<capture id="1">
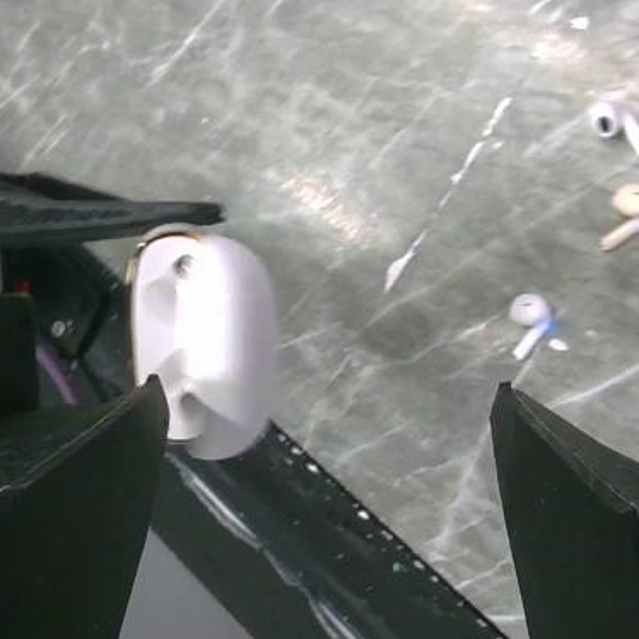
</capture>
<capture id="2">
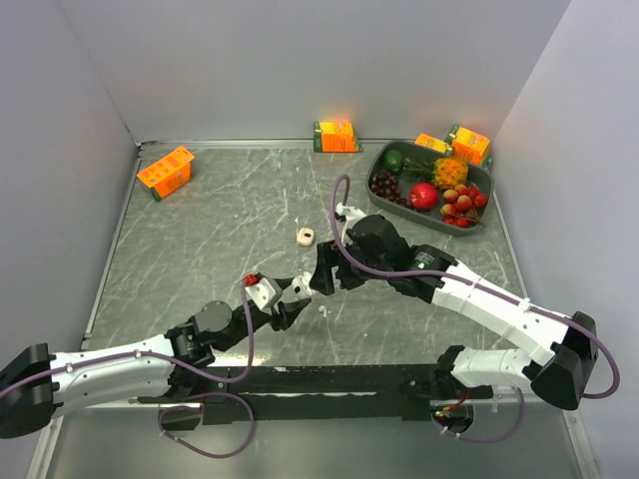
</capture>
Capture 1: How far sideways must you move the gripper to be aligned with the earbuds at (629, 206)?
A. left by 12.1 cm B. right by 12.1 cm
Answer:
B.
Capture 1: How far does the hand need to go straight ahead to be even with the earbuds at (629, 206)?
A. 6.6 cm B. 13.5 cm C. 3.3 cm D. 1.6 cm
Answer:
B.
